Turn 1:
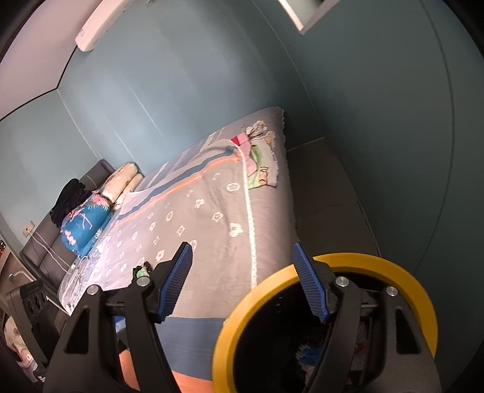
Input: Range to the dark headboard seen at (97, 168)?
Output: The depth is 201 cm.
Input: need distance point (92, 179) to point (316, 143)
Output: Just about 274 cm.
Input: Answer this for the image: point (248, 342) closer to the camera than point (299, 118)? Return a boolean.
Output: True
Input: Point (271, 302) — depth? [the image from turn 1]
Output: Point (271, 302) sits about 23 cm away.
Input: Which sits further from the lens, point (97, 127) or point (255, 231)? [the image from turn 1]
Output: I'd go with point (97, 127).
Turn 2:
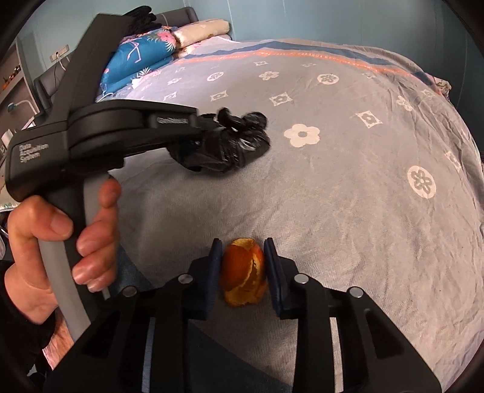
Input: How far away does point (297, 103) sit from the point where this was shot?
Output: 26 cm or so.
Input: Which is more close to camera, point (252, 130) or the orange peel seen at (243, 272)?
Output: The closer one is the orange peel seen at (243, 272).
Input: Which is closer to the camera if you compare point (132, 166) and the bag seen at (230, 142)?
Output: It's the bag seen at (230, 142).
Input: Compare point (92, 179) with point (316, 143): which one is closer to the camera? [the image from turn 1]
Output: Point (316, 143), by the look of it.
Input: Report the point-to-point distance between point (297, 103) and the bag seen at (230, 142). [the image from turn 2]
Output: Around 19 cm.
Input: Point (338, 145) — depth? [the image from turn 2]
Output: 19 cm, roughly.
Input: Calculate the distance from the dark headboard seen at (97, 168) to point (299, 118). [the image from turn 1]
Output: That's roughly 263 cm.
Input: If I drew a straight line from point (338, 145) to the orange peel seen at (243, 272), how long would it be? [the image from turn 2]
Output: Close to 17 cm.
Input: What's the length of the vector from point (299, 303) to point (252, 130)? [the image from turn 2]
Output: I'd say 12 cm.
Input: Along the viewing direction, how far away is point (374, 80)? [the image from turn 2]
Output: Approximately 26 cm.
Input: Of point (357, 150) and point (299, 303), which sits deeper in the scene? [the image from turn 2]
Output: Point (357, 150) is more distant.
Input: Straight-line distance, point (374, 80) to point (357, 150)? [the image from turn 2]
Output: My estimate is 26 cm.
